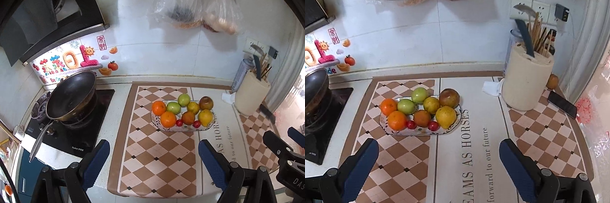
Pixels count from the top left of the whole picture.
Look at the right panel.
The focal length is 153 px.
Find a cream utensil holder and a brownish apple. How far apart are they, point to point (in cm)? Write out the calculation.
Cream utensil holder: pixel (527, 80), depth ~ 40.3 cm
Brownish apple: pixel (449, 97), depth ~ 46.5 cm
Gap in the image plane ~ 23.8 cm
Depth gap = 46.5 - 40.3 = 6.2 cm
Distance = sqrt(gap in the image plane**2 + depth gap**2) = sqrt(23.8**2 + 6.2**2) = 24.6 cm
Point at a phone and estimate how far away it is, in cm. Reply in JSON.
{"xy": [561, 103], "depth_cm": 47.2}
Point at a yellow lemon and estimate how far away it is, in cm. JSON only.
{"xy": [446, 116], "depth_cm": 43.8}
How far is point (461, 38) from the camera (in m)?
0.557
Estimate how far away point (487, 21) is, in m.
0.491
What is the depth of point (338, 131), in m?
0.497
